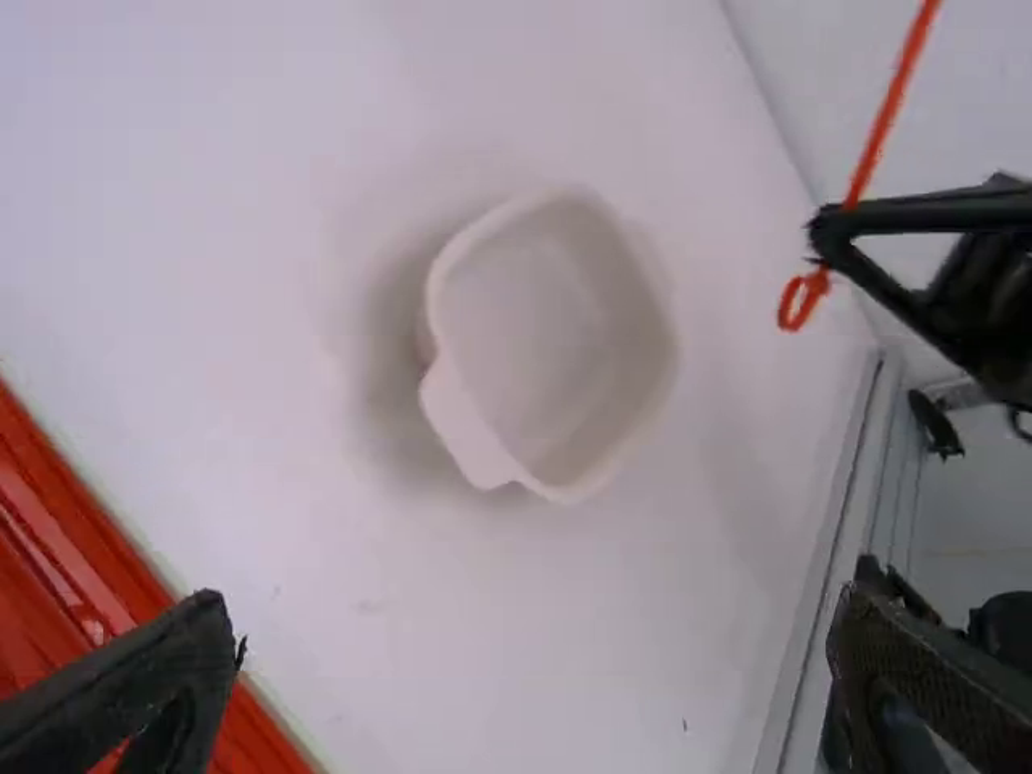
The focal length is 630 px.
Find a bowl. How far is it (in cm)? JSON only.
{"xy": [549, 345], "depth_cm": 38.2}
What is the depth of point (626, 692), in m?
0.358
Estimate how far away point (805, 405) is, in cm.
64.9
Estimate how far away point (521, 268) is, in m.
0.383
